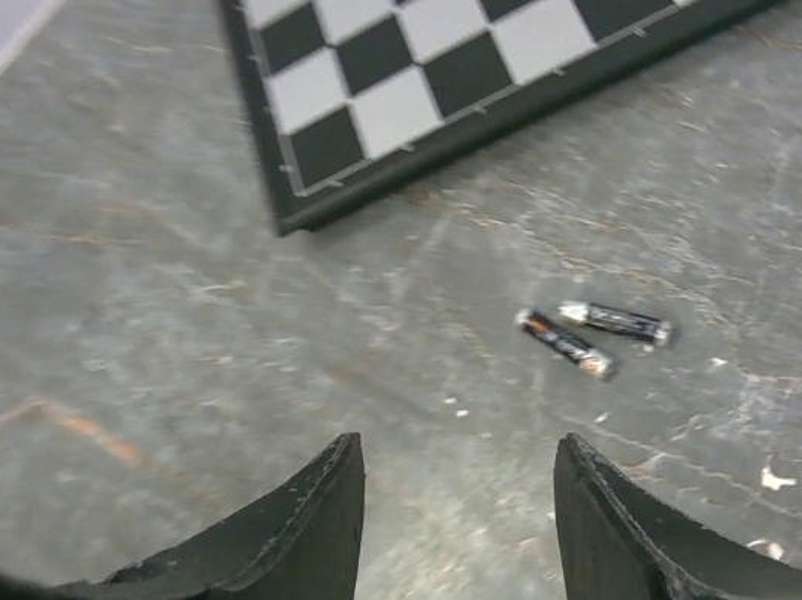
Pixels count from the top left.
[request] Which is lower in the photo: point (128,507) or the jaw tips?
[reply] Point (128,507).
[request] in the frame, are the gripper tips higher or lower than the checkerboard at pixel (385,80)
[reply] Lower.
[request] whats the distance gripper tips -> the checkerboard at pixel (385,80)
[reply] About 8.5 inches.
